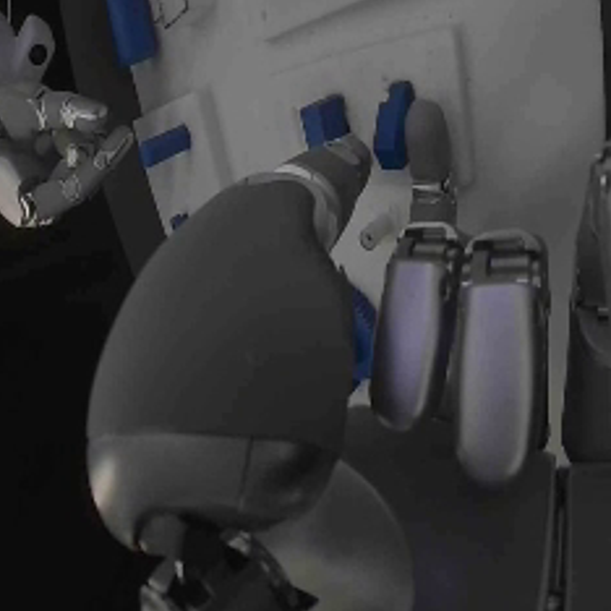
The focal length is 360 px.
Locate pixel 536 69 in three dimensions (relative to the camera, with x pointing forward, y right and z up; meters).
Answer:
(0.093, 0.080, 0.064)

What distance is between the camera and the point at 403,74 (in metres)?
0.122

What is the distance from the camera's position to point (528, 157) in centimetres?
11.0

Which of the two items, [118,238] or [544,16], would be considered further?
[118,238]

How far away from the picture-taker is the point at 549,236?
119mm

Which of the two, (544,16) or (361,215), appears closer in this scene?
(544,16)

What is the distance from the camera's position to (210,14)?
0.643 ft

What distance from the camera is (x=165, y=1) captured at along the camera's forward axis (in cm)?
19.5

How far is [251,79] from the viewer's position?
0.195m

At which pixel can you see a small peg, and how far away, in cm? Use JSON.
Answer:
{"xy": [374, 238], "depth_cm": 16.5}

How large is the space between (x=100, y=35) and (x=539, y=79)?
48.9cm

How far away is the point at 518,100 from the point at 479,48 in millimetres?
22

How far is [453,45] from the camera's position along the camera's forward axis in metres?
0.104

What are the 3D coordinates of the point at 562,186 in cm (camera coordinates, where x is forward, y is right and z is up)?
(10.6, 9.6, 3.2)

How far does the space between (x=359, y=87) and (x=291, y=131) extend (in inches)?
2.05

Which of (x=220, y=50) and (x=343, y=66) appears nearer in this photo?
(x=343, y=66)

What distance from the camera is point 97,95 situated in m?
0.442

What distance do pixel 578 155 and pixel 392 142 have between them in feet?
0.233
